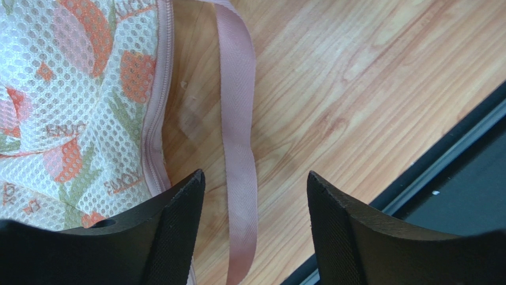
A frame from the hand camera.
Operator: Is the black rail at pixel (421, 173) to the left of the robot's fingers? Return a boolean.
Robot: False
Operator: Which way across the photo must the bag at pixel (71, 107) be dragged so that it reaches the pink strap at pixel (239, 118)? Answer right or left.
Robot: Right
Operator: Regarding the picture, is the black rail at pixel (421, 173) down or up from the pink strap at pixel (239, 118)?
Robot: Down
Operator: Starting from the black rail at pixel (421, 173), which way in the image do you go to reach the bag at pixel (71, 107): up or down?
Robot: Up
